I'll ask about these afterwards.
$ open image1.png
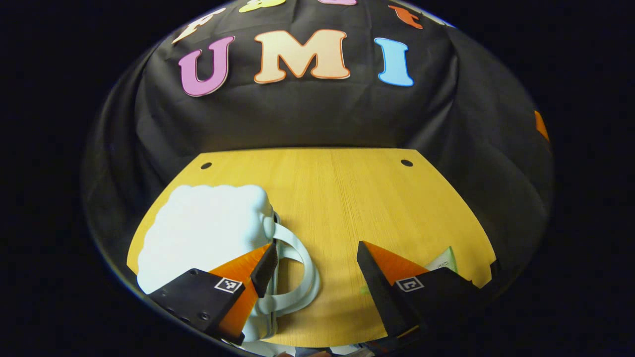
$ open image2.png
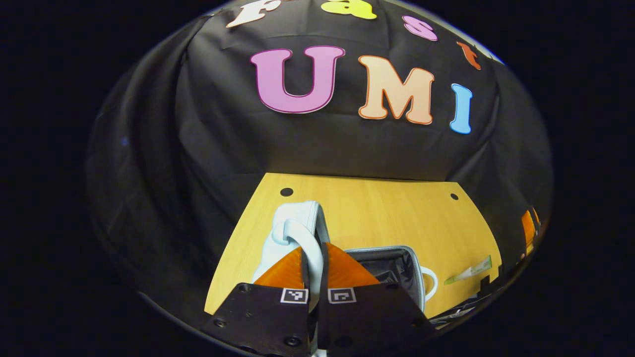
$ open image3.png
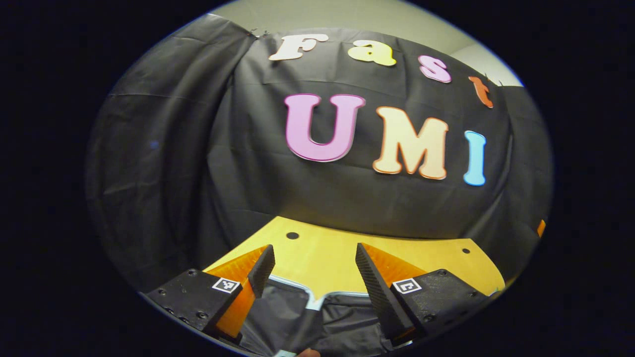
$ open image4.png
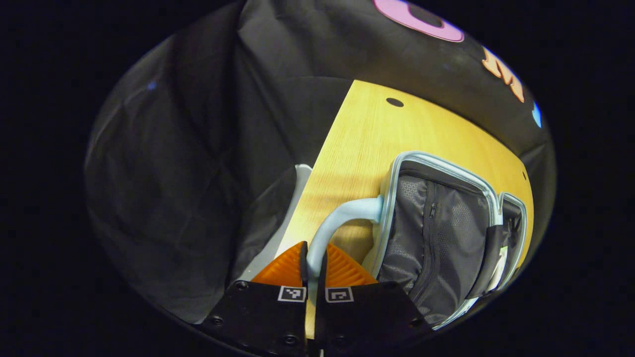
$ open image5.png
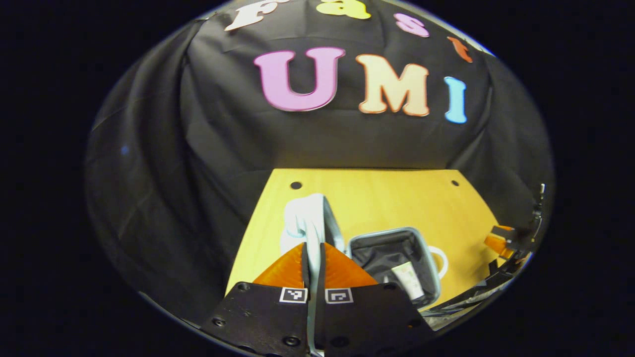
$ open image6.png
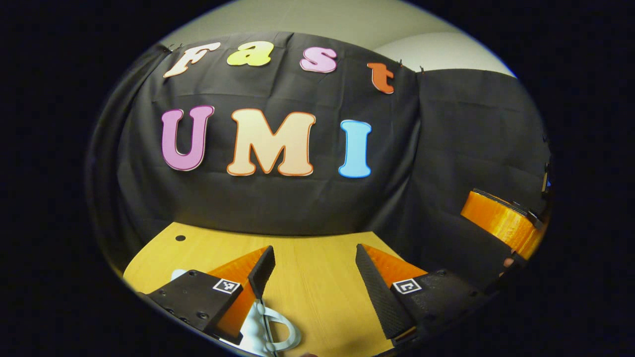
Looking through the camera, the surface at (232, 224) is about 61 cm away.
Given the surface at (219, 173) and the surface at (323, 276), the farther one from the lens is the surface at (219, 173).
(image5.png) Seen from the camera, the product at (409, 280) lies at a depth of 30 cm.
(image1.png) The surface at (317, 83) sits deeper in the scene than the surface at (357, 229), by 13 cm.
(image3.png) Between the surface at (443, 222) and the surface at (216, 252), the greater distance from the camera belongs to the surface at (216, 252).
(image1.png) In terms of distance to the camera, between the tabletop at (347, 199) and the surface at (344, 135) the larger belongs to the surface at (344, 135).
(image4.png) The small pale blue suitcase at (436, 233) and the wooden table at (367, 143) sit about 21 cm from each other.
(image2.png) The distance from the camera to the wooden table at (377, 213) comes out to 54 cm.
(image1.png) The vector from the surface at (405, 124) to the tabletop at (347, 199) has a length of 50 cm.
